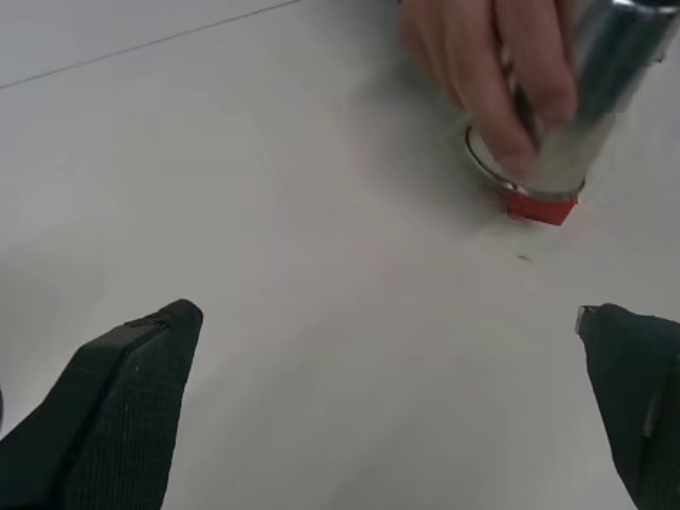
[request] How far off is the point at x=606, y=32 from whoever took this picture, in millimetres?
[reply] About 207mm from the camera.
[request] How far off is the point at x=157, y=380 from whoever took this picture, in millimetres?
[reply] About 83mm from the camera.
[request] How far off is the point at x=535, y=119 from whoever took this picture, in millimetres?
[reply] About 231mm from the camera.
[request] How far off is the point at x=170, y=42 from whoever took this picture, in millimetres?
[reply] About 346mm from the camera.
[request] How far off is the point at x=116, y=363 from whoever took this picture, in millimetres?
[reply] About 72mm from the camera.
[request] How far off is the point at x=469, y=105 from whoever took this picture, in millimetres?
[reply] About 232mm from the camera.
